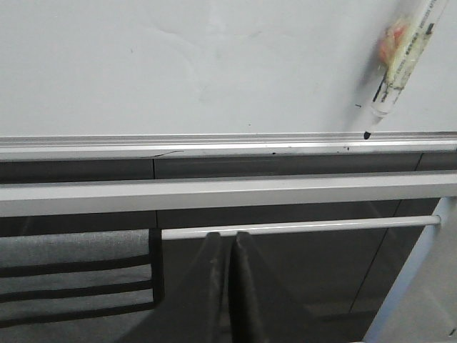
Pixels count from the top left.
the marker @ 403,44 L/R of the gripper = right
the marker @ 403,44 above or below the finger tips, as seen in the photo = above
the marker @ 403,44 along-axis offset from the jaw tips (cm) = 14.6
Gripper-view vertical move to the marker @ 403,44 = up
